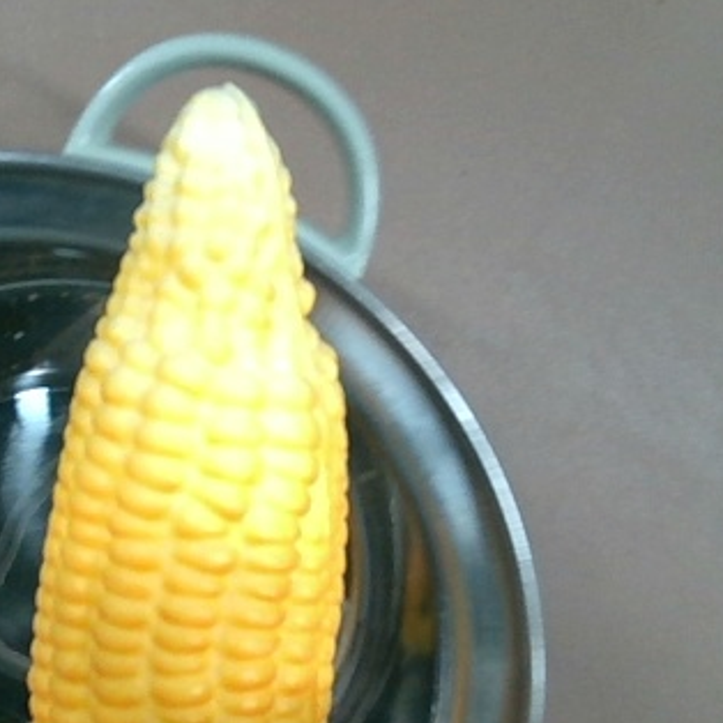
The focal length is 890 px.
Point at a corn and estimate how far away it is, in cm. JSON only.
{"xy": [194, 558], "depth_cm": 11.2}
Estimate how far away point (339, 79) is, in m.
0.312
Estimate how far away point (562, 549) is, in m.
0.338
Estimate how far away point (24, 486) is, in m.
0.303
